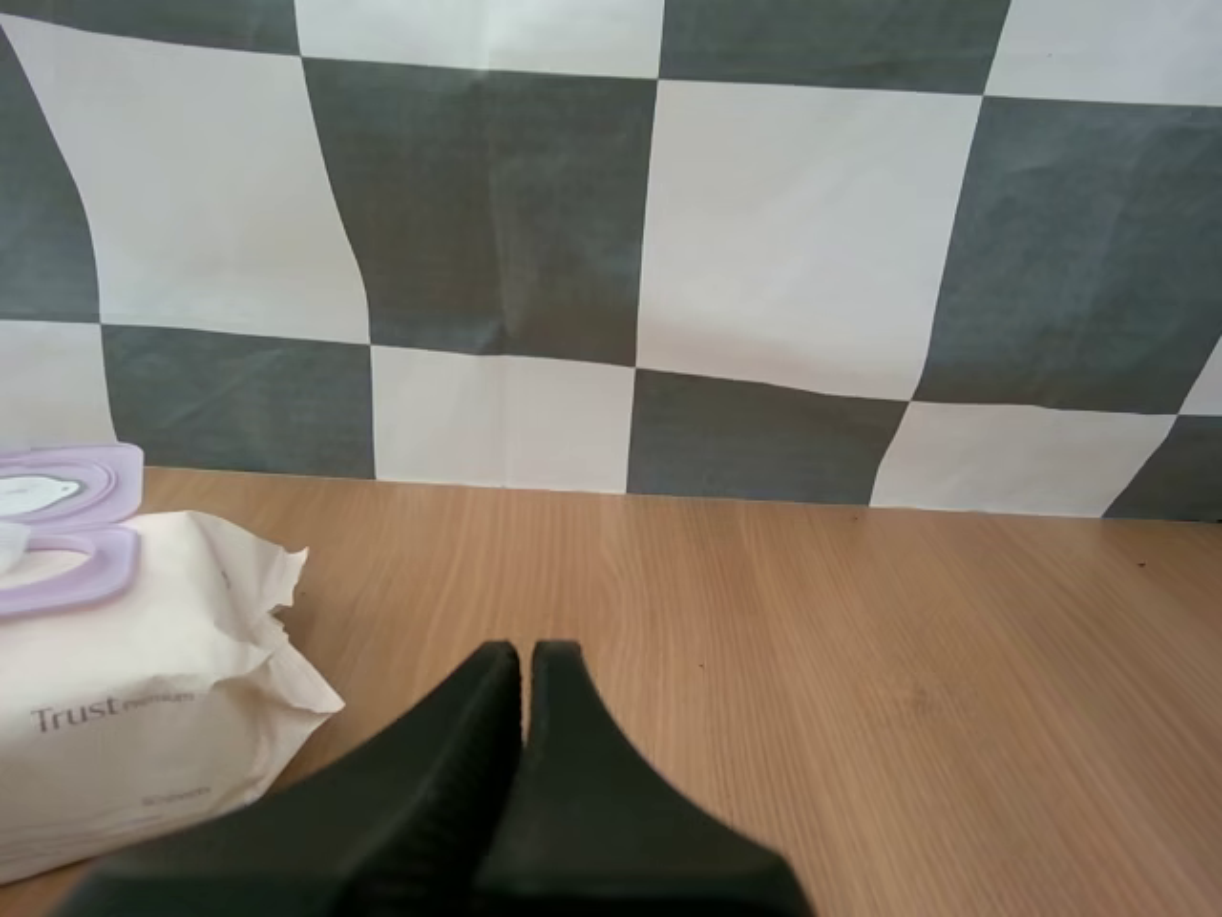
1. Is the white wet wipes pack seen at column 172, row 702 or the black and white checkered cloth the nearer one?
white wet wipes pack
